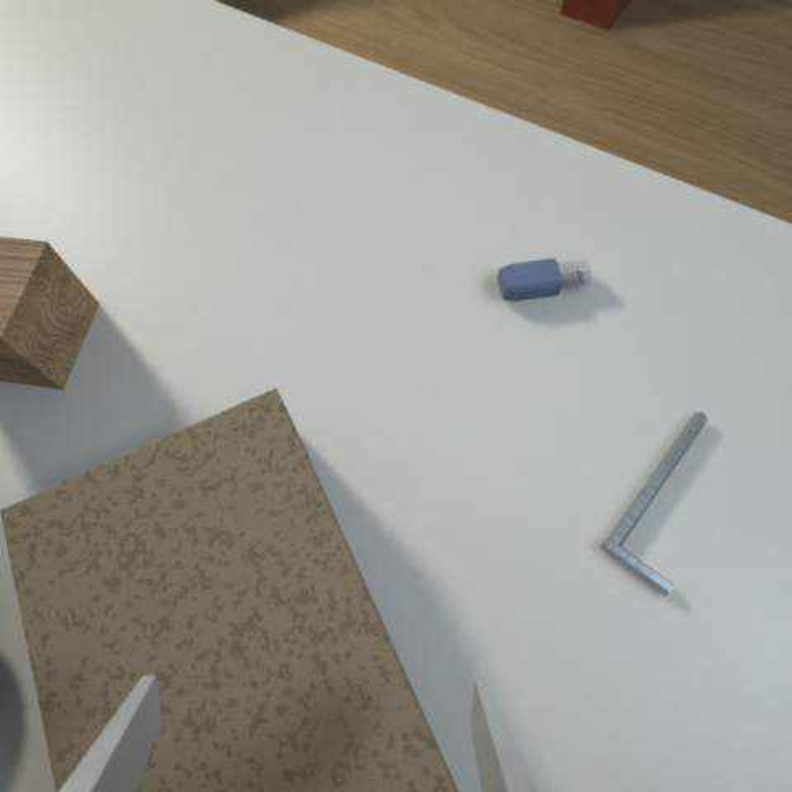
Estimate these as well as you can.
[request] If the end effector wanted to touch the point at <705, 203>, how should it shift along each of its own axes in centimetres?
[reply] In the tool frame, the point at <705, 203> is offset from the fingertips by 19.1 cm right, 12.9 cm up and 20.6 cm forward.
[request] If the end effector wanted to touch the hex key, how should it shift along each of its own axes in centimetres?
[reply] In the tool frame, the hex key is offset from the fingertips by 12.9 cm right, 0.7 cm up and 10.4 cm forward.
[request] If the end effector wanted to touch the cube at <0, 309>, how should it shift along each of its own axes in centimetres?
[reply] In the tool frame, the cube at <0, 309> is offset from the fingertips by 14.4 cm left, 8.2 cm up and 13.5 cm forward.
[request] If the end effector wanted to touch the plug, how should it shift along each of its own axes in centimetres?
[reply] In the tool frame, the plug is offset from the fingertips by 9.8 cm right, 9.3 cm up and 17.0 cm forward.
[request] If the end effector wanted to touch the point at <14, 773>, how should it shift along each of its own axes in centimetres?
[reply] In the tool frame, the point at <14, 773> is offset from the fingertips by 12.2 cm left, 8.5 cm down and 6.0 cm forward.
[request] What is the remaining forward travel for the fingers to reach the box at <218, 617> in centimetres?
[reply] The approach-axis offset between the TCP and the box at <218, 617> is 5.0 cm.
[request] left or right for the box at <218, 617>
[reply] To center on the box at <218, 617>, the arm must translate left.
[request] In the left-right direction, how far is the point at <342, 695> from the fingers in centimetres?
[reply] The lateral shift required before the jaws line up with the point at <342, 695> is 0.5 cm right.
